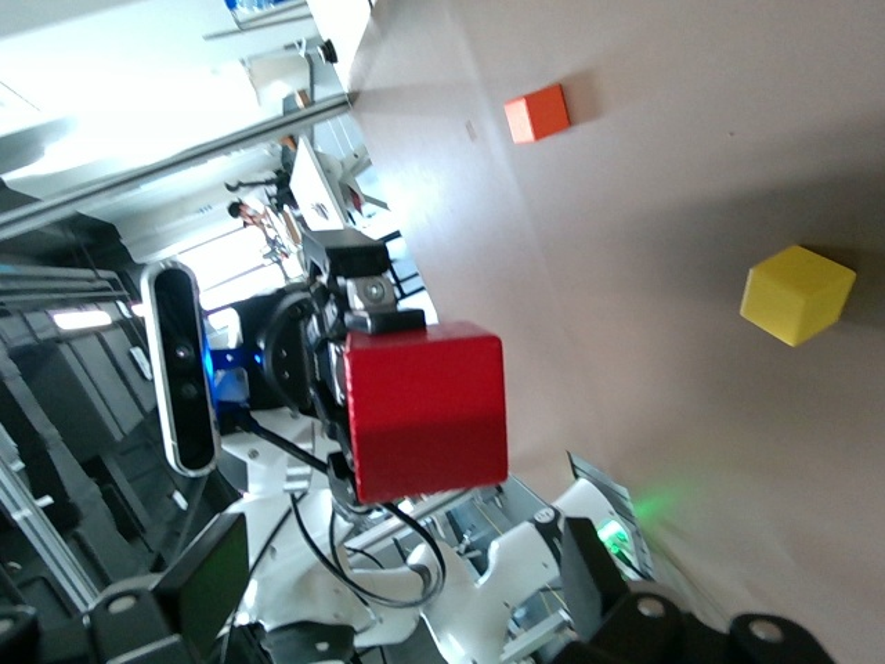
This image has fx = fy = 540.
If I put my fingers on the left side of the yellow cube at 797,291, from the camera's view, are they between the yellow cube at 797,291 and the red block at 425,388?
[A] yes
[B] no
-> [A]
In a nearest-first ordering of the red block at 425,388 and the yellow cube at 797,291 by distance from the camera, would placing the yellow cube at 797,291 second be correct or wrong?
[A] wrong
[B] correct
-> [B]
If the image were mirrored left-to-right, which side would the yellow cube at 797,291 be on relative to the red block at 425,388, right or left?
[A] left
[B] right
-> [A]
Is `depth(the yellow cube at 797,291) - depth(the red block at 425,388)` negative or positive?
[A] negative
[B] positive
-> [B]
